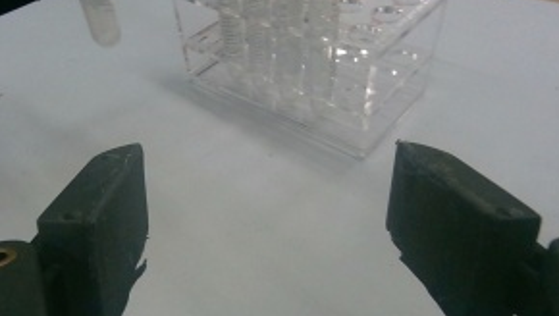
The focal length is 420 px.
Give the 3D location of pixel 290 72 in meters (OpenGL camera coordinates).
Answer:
(0.006, 0.053, -0.264)

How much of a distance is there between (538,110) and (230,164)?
199 mm

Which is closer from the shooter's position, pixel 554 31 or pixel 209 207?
pixel 209 207

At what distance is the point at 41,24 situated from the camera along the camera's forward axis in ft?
1.343

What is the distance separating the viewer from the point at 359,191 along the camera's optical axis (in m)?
0.240

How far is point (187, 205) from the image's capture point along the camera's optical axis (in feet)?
0.775

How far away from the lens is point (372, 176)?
0.814ft

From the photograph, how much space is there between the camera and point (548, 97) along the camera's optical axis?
292mm

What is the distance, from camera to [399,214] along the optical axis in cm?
9.9

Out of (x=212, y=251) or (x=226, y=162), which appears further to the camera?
(x=226, y=162)

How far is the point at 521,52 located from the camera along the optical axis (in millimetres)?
331

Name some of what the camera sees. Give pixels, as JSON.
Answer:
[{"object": "clear rack", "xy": [311, 51]}]

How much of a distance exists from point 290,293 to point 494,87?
0.209 meters

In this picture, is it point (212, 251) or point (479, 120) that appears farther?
point (479, 120)

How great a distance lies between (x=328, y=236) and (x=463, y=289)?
0.141m

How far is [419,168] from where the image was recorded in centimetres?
9.3

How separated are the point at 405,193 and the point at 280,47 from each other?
0.177m

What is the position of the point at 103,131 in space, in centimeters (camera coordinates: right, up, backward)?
(-12.4, 1.8, -28.5)
